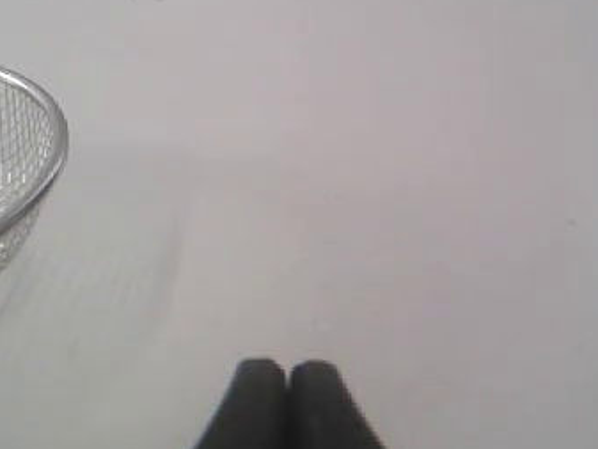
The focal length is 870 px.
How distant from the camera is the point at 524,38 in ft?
1.963

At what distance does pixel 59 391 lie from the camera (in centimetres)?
34.1

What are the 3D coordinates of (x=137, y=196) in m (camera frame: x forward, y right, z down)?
(0.447, -0.083, -0.015)

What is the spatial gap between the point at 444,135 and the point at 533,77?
0.096 m

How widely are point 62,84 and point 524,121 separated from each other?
0.932 ft

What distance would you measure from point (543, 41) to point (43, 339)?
39.7 cm

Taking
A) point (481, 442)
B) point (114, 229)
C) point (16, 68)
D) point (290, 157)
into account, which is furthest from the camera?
point (16, 68)

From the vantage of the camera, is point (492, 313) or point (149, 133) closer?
point (492, 313)

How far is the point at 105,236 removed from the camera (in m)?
0.420

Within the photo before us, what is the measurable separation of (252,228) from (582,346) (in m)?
0.159

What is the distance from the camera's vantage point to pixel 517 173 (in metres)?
0.464

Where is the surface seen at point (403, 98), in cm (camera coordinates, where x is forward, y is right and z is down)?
(53.1, 6.4, -7.7)

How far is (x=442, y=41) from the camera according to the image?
23.48 inches

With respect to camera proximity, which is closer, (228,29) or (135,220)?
(135,220)

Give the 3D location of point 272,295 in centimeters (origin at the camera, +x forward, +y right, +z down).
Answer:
(38.6, -1.2, 3.1)

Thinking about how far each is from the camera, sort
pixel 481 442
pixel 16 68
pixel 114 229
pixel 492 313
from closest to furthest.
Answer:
pixel 481 442 < pixel 492 313 < pixel 114 229 < pixel 16 68

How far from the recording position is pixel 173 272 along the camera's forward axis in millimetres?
398

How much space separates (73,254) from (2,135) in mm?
76

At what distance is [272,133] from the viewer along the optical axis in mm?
497

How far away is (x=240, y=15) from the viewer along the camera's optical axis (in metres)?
0.636

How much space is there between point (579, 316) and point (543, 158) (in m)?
0.126

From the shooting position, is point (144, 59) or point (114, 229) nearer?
point (114, 229)

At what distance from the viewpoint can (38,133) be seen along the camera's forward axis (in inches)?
15.92
